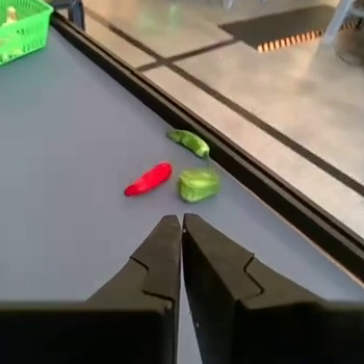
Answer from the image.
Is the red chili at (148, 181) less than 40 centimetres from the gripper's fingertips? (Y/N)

Y

